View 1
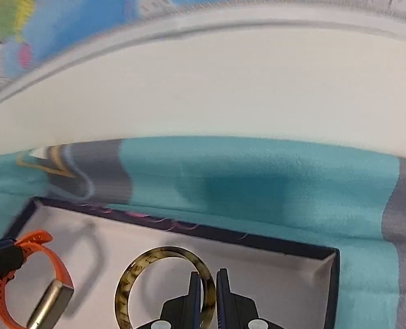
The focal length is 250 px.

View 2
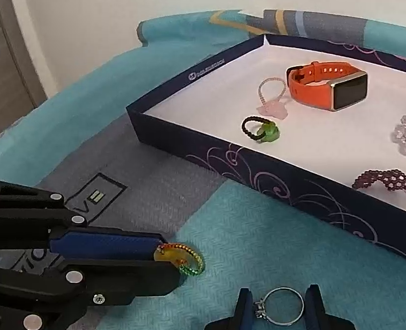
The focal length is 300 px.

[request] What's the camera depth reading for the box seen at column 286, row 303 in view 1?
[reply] Approx. 13.1 cm.
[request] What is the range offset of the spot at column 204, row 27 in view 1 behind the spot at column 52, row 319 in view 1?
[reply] Approx. 4.7 cm.
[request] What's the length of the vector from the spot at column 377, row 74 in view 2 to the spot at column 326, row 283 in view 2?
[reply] Approx. 21.3 cm.
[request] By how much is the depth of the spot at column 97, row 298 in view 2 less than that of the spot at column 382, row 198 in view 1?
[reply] 5.8 cm.
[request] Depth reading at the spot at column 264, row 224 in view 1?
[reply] Approx. 21.9 cm.
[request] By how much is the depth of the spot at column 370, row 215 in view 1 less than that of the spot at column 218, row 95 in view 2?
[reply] 10.2 cm.
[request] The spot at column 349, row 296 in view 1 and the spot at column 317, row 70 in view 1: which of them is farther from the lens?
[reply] The spot at column 317, row 70 in view 1.
